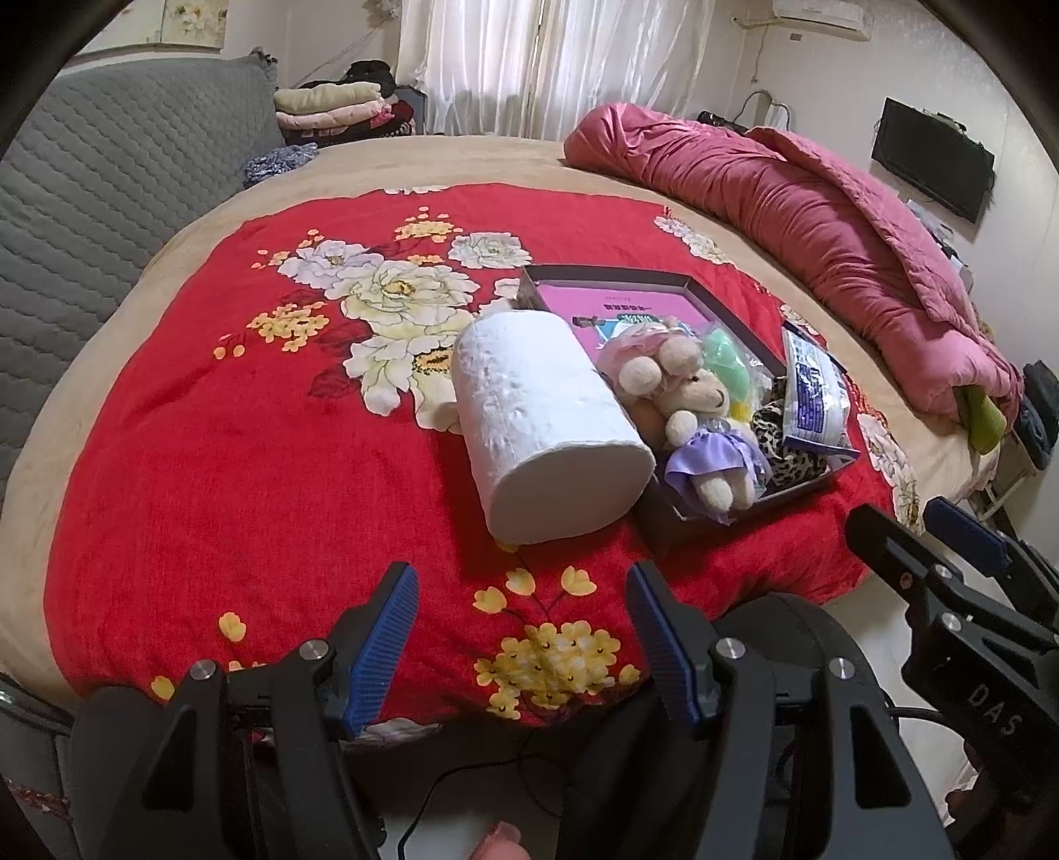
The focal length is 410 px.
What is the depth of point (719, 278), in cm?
53.2
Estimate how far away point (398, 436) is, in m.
0.267
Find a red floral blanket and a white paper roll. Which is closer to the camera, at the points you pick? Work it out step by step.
Red floral blanket: pixel (273, 449), depth ≈ 24.5 cm
White paper roll: pixel (560, 464), depth ≈ 18.4 cm
Compare the depths: 18.4 < 24.5
Closer to the camera: white paper roll
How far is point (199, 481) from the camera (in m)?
0.218
